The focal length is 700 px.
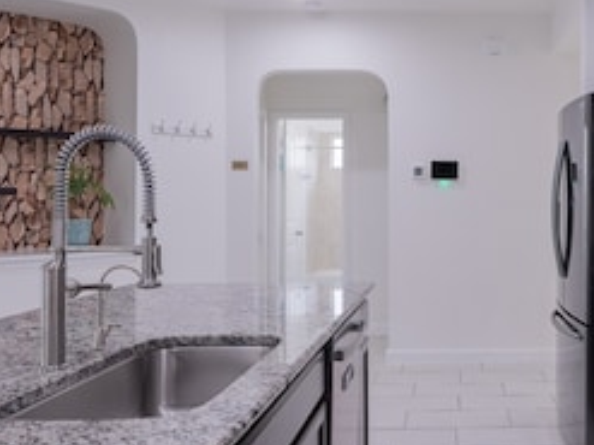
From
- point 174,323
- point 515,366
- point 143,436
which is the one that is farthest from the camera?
point 515,366

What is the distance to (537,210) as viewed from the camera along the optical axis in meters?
4.95

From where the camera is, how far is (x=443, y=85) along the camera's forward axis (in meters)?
5.04

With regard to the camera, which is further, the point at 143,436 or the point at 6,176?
the point at 6,176

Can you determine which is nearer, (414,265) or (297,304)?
(297,304)

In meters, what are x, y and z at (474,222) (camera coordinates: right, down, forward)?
(1.33, 0.00, 5.04)

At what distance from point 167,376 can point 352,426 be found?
763 mm

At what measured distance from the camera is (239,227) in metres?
5.46

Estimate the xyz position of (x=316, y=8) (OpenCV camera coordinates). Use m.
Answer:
(0.17, -1.54, 5.08)

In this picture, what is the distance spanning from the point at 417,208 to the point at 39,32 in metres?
2.82

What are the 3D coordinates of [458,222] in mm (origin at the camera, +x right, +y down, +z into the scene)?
(1203, 1, 5072)

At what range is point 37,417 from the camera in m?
1.59

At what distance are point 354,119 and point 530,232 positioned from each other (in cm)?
204

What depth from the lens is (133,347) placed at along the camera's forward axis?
6.44 ft

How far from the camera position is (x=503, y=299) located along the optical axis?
199 inches

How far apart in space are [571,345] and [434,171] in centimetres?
219

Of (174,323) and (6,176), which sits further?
(6,176)

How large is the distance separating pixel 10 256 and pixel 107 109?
3.92 feet

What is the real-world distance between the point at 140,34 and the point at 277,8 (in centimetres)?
93

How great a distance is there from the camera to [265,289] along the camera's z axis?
2911 mm

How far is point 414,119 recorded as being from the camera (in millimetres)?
5091

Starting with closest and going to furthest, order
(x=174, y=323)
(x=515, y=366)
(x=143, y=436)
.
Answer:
(x=143, y=436), (x=174, y=323), (x=515, y=366)

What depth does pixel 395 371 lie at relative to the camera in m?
5.01
